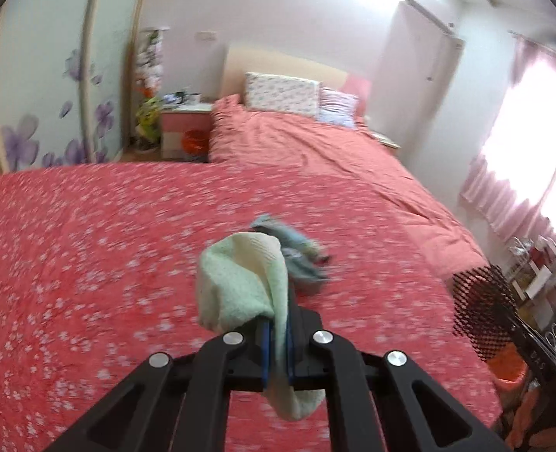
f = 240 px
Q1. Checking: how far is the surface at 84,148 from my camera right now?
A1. Roughly 111.1 centimetres from the viewpoint.

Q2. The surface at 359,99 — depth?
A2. Close to 213.3 centimetres.

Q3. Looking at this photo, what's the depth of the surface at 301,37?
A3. Close to 168.9 centimetres.

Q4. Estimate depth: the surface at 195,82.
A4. I'd say 177.0 centimetres.

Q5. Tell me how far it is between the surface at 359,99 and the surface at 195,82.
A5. 161.8 centimetres

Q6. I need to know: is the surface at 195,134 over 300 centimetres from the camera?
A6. no

